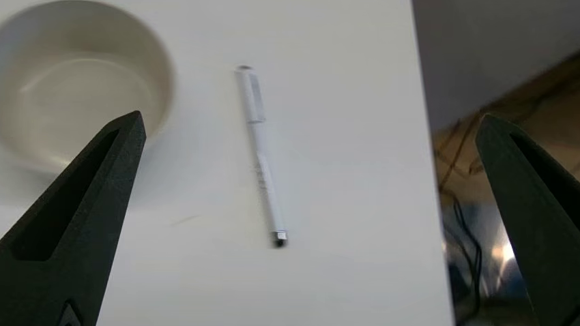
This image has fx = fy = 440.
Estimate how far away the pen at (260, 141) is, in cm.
34.0
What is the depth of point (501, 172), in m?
0.11
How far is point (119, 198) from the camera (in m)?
0.11
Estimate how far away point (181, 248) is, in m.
0.29
